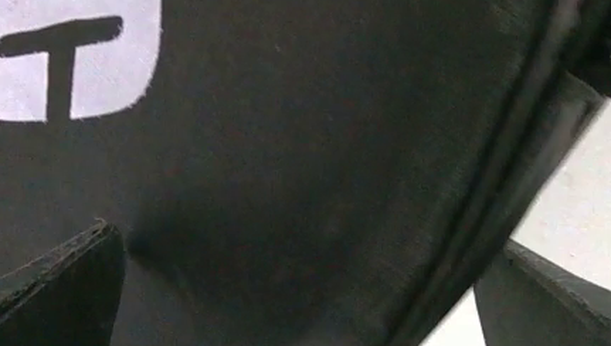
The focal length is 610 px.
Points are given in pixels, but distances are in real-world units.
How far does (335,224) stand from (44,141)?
120mm

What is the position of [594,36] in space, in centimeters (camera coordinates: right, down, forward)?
(4.8, -2.3, 10.0)

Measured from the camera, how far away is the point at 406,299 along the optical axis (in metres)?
0.130

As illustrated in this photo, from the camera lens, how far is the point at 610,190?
0.183 metres

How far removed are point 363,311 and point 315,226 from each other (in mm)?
22

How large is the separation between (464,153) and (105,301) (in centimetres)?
8.3

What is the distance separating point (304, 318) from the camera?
0.147m

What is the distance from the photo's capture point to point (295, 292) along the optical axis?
146 millimetres

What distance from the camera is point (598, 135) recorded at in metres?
0.180

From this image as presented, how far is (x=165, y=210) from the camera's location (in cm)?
16.7

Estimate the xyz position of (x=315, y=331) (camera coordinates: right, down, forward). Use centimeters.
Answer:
(0.2, 3.8, 14.5)

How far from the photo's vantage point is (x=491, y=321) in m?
0.131

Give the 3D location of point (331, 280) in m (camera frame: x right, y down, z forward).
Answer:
(0.006, 0.025, 0.140)

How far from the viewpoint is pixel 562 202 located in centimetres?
18.8

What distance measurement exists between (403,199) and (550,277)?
32 millimetres

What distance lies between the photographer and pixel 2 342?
0.089m

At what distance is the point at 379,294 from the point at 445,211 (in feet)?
0.083
